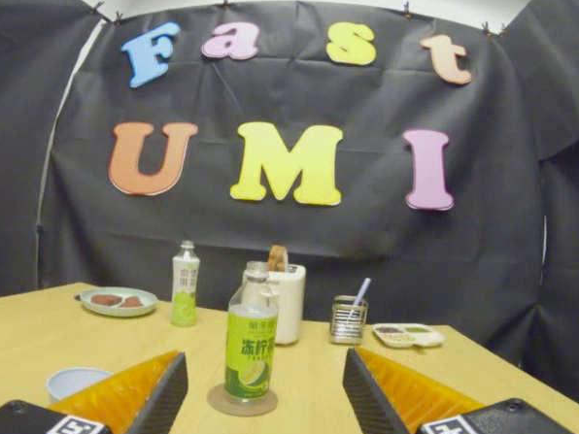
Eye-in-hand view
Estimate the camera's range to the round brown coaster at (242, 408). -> 328 millimeters from the camera.
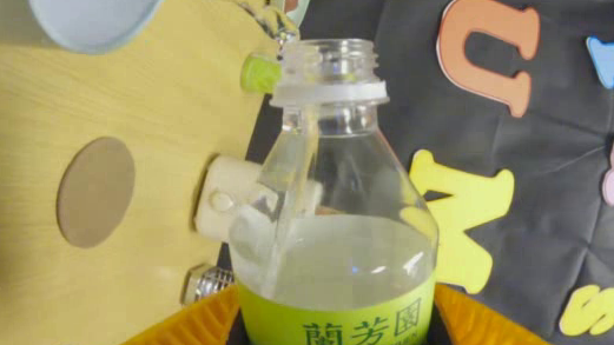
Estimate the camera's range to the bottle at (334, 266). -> 94 millimeters from the camera.
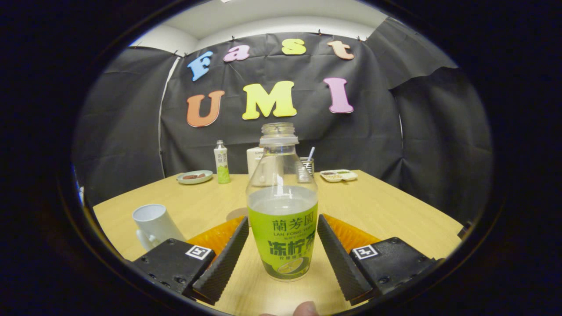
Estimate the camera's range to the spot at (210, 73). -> 808 millimeters from the camera.
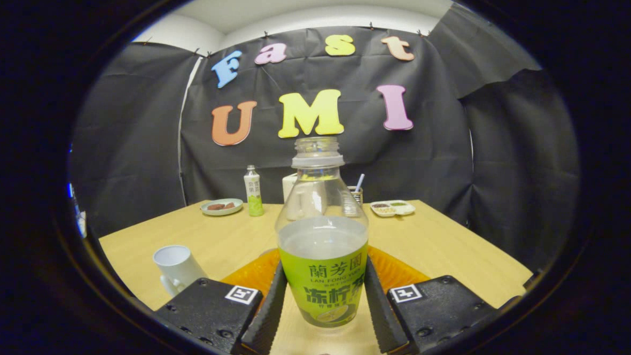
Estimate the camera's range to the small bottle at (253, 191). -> 636 millimeters from the camera.
